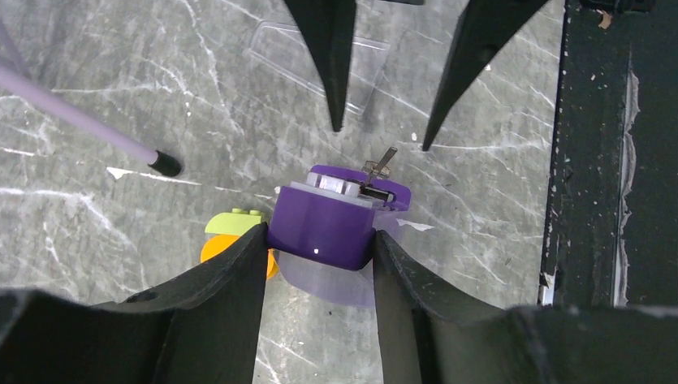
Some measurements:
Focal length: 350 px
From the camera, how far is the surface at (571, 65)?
The camera is 35.3 centimeters from the surface at (571, 65).
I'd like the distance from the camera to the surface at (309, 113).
Approximately 35.2 centimeters.
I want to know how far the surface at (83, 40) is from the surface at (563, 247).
Looks like 53.0 centimeters.
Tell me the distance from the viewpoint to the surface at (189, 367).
6.5 centimeters from the camera.
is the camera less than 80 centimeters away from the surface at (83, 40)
yes
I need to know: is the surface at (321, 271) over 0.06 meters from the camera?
yes
